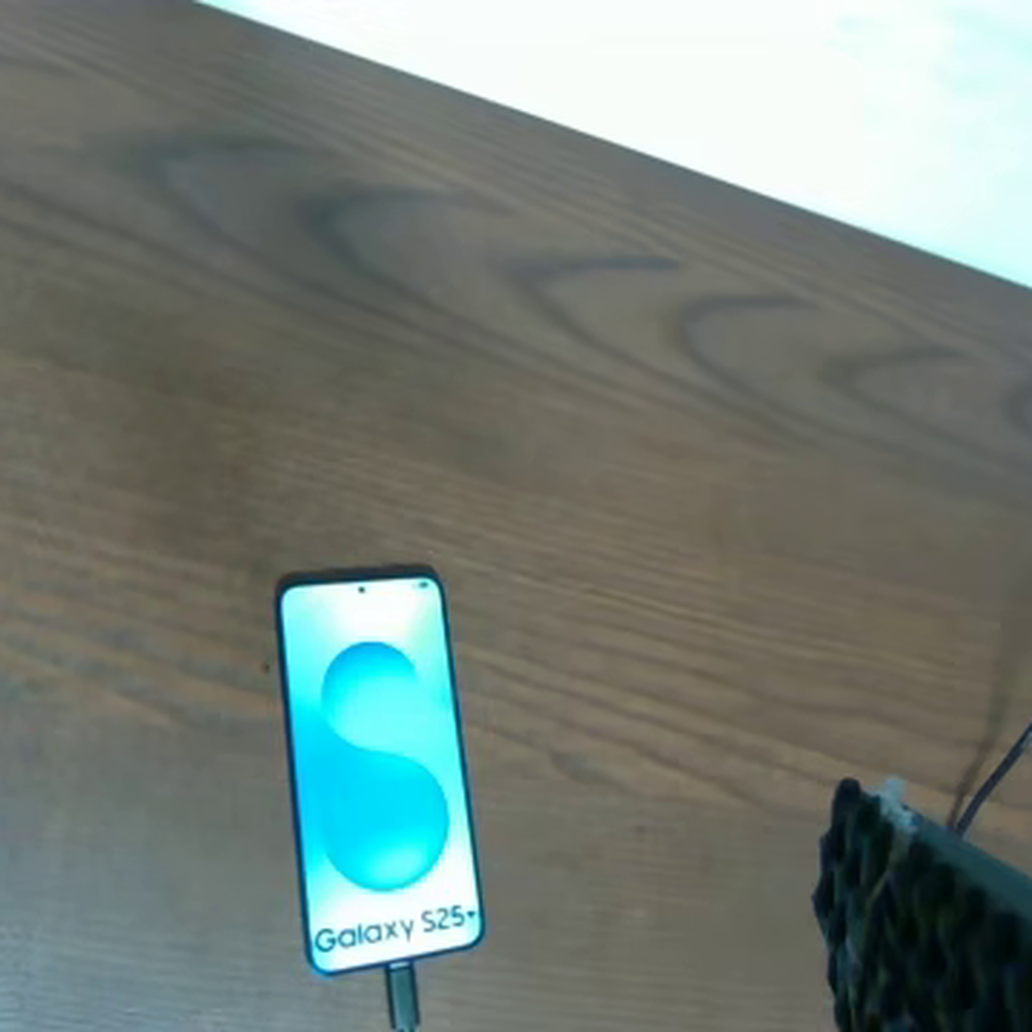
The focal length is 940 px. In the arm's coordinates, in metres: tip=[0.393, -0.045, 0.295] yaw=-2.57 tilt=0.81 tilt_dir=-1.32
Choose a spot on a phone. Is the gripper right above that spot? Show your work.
Phone: at (388, 870)
Where the gripper would land: (167, 815)
Gap right in the image ≈ 0.089 m
Gap up in the image ≈ -0.020 m
Image right, in the arm's axes = (cos(yaw), sin(yaw)) = (cos(-2.57), sin(-2.57)) = (-0.841, -0.541)
Image up, in the arm's axes = (-sin(yaw), cos(yaw)) = (0.541, -0.841)
Move = gap right * image right + gap up * image up = 0.089 * (-0.841, -0.541) + (-0.020) * (0.541, -0.841) = (-0.086, -0.031) m
Target = tip + move = (0.393, -0.045) + (-0.086, -0.031) = (0.307, -0.076) m
Distance to move = sqrt((-0.086)^2 + (-0.031)^2) = 0.091 m
Lined up (within 0.02 m)? 0.091 >= 0.02, so no
